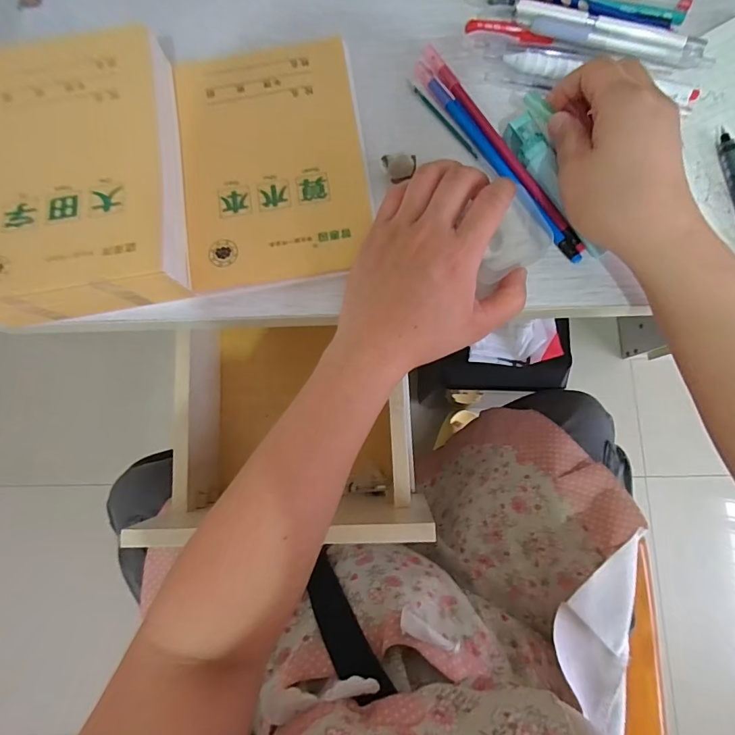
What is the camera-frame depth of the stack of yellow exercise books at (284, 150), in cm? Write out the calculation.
Edge pixels: (251, 52), (284, 281)
Real size across the view ≈ 16.6 cm
Size in pixels = √((284 - 251)² + (281 - 52)²) = 231 px
Focal length ≈ 420 px
Distance from the camera = focal length × real size / size in pixels = 420 × 16.6 / 231 = 30.2 cm
